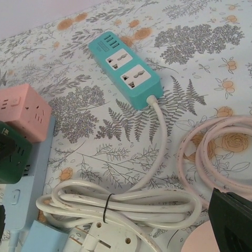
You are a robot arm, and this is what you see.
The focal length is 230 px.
How far does the hand have to reach forward to get level with the teal power strip at pixel 127,71? Report lengths in cm.
Answer: 25.9
From the jaws, how far left or right is the white plug at pixel 114,242? Report lengths in cm. Positive means right.
Answer: 0.4
What's the camera depth reading for the dark green cube plug at pixel 1,158? Report lengths in cm.
Answer: 23.5
What planar move lines the claw up with the teal power strip at pixel 127,71, no forward motion? Report lengths in cm. Positive means right and down.
Answer: 2.1, -0.6
Along the viewing direction, how far away is the white plug at pixel 114,242? Report lengths in cm.
Answer: 23.1
